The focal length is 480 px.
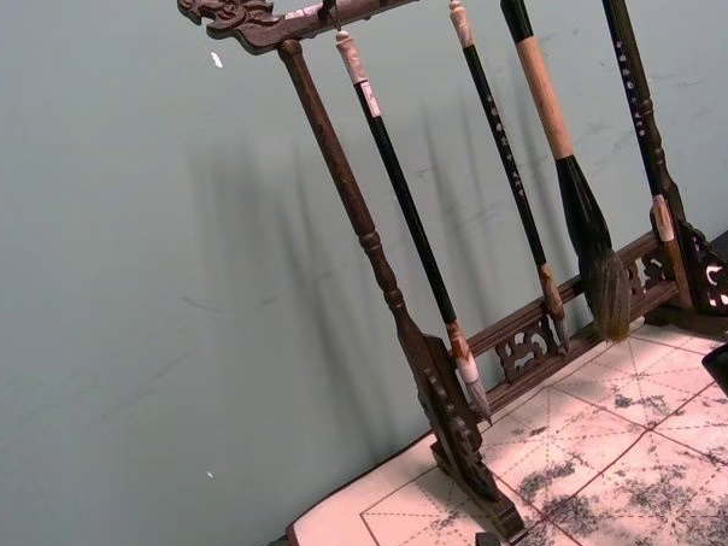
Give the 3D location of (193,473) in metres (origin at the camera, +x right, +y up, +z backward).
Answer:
(-0.127, -0.149, -0.352)

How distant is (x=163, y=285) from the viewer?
1.124 ft

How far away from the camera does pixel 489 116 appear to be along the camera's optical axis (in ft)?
0.936

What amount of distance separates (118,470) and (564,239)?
39.4cm

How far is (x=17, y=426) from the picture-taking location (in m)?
0.327

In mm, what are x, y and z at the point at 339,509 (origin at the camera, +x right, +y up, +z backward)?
(-17, -165, -330)

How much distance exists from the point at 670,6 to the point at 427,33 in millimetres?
223

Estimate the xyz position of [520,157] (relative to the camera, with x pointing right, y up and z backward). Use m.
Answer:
(0.129, 0.096, -0.390)

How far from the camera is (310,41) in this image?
334 millimetres

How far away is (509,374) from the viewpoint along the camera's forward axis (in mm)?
287

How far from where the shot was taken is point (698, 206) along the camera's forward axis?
0.455 m

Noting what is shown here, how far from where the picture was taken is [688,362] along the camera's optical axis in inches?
12.30

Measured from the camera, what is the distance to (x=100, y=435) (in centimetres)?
33.6

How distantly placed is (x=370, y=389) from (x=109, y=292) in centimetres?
20.6

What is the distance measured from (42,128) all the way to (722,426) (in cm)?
44.8

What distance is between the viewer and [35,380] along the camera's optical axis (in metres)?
0.328

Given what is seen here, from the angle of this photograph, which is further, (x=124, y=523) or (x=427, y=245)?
(x=124, y=523)

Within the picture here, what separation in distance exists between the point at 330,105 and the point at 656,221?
0.242m

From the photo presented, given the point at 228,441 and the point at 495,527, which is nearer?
the point at 495,527

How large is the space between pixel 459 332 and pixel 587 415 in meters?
0.114
